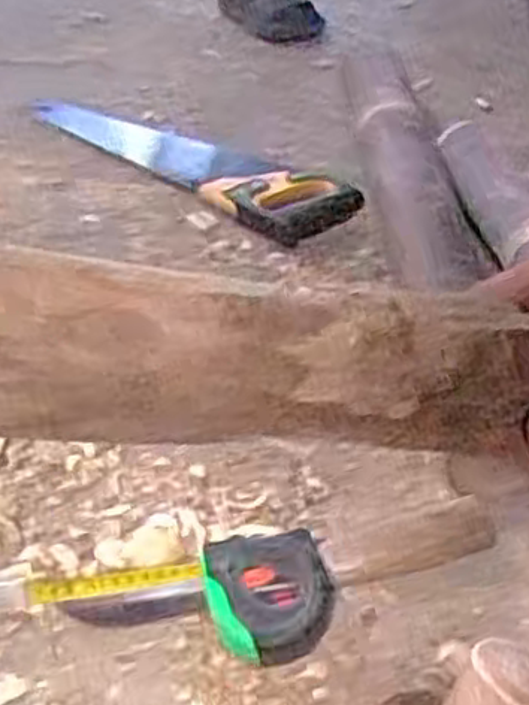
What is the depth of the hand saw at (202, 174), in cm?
110.8
